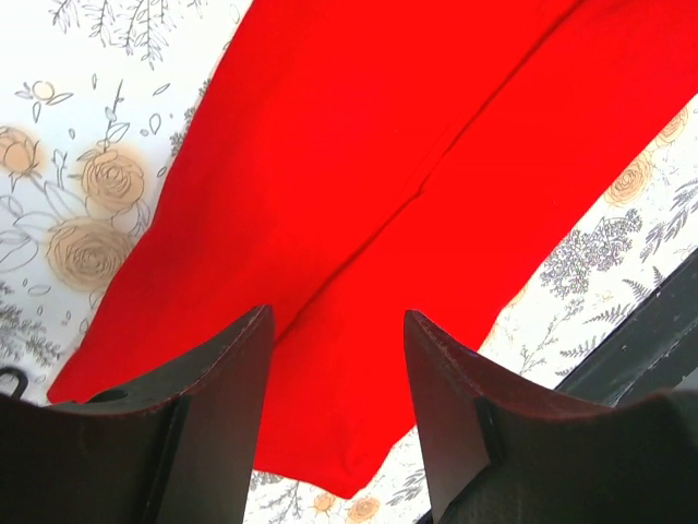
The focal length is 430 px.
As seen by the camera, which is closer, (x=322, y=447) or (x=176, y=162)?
(x=176, y=162)

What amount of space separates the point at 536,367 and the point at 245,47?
11.85 inches

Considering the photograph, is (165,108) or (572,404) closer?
(572,404)

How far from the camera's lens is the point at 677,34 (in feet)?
0.808

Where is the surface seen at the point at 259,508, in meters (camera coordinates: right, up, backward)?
(-0.060, -0.179, -0.313)

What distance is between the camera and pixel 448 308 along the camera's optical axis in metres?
0.279

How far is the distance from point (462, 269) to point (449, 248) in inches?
0.73

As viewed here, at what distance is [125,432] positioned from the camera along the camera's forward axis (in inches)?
1.95

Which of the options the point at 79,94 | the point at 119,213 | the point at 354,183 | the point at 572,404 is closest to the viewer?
the point at 572,404

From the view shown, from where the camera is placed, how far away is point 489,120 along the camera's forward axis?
234 mm

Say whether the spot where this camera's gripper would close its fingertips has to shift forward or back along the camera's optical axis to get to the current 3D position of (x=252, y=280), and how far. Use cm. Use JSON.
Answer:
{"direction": "forward", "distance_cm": 8.6}

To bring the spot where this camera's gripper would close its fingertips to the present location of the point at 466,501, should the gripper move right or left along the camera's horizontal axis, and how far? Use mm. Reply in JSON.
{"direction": "right", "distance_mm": 24}

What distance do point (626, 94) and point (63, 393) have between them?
0.362 metres

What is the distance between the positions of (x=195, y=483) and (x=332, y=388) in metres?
0.212

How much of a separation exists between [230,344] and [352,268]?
149 millimetres

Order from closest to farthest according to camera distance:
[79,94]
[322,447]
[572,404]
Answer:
[572,404]
[79,94]
[322,447]

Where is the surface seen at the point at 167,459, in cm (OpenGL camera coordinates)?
(-2.5, -2.8, -6.1)

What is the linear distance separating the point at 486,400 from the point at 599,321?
1.045 feet

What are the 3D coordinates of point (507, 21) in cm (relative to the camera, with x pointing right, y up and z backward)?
(8.4, 12.3, -21.3)

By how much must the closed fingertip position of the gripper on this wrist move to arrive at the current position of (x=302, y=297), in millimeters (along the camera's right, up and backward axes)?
(-20, 0, -99)

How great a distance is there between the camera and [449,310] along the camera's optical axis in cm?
28.0

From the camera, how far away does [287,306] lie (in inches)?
9.78

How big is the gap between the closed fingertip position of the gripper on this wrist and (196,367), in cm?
6.6

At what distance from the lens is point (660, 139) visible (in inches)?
10.87

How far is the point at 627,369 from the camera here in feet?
1.213

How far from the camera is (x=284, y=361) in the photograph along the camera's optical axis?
0.262 metres

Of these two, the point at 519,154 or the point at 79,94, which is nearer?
the point at 79,94
